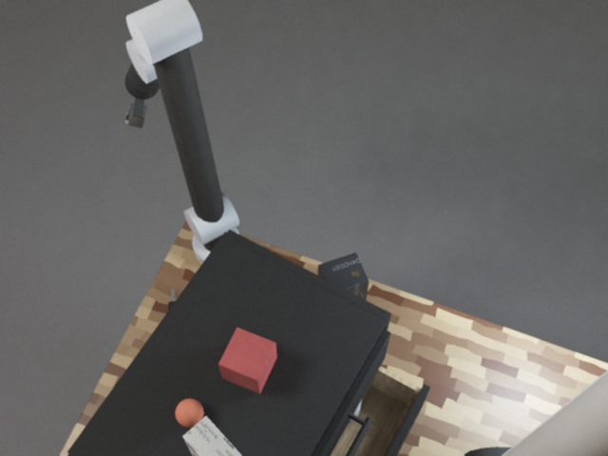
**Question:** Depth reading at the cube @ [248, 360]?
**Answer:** around 113cm

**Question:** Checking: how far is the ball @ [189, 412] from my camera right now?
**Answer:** around 112cm

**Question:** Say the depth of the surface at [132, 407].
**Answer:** around 116cm

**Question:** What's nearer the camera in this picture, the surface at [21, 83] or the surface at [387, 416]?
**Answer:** the surface at [387, 416]

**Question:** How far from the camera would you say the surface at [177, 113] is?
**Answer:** around 120cm

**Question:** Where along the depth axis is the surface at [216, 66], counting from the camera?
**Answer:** around 280cm

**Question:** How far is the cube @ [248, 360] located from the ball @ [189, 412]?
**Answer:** around 11cm

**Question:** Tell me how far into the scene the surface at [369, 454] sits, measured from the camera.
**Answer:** around 138cm

